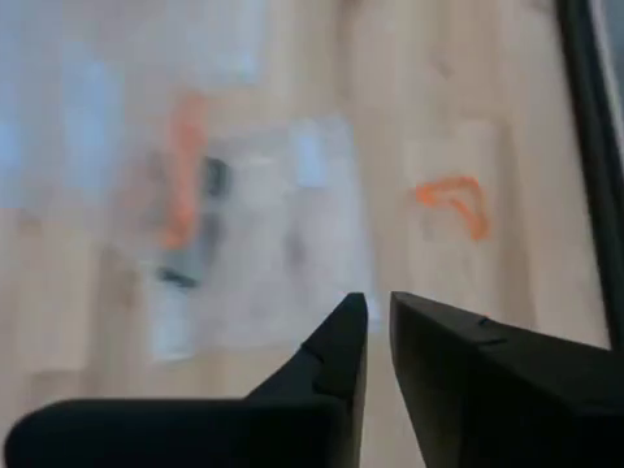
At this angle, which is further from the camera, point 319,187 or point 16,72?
point 16,72

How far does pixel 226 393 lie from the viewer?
27.7 centimetres

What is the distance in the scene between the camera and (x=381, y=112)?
12.85 inches

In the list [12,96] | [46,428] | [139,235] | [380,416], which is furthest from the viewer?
[12,96]

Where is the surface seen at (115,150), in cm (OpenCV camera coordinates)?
(-14.4, -6.1, 31.6)

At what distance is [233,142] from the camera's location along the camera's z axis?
12.53 inches

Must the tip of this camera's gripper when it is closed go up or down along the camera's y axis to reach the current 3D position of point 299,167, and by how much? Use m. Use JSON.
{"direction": "up", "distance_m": 0.069}

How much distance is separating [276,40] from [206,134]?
0.319ft

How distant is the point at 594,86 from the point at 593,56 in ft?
0.087

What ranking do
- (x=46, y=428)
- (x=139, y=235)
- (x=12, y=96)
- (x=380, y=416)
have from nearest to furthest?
(x=46, y=428) → (x=380, y=416) → (x=139, y=235) → (x=12, y=96)

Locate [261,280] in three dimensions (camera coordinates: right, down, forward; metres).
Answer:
(-0.034, 0.032, 0.294)

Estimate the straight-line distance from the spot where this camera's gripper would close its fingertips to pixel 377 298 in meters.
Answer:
0.188

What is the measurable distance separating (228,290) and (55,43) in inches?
9.42

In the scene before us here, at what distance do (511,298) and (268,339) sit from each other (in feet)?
0.571

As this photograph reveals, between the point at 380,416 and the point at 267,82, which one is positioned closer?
the point at 380,416

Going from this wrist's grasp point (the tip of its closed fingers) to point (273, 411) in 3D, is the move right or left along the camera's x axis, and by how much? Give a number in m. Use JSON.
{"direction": "left", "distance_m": 0.020}

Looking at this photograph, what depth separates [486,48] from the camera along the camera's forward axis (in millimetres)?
342

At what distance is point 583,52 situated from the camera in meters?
0.327

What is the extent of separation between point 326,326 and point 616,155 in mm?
324

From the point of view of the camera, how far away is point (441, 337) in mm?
75

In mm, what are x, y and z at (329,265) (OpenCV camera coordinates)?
(13, 23, 297)

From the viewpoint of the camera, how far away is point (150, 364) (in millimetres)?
281

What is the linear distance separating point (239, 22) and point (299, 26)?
48 mm

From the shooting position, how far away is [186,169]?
0.313 metres

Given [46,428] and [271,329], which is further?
[271,329]

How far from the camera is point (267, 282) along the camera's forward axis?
0.963 feet

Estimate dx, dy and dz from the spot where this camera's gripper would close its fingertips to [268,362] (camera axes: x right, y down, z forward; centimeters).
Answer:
(-4.5, 6.6, 17.3)
